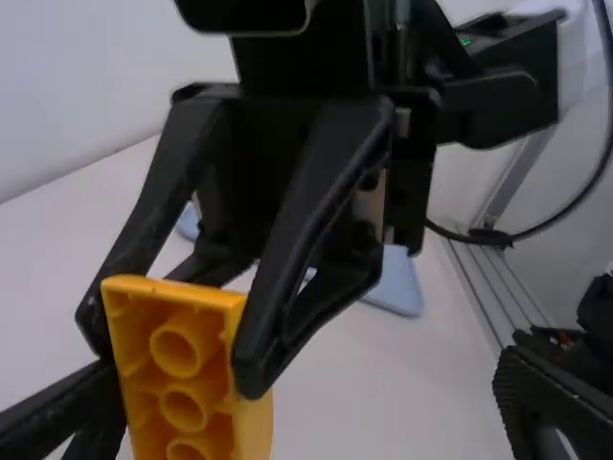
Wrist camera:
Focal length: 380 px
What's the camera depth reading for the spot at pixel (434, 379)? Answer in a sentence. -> It's 44.6 centimeters away.
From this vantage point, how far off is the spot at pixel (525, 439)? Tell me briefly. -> Depth: 8.2 centimeters.
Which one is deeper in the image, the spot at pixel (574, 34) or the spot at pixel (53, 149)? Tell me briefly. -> Looks like the spot at pixel (53, 149).
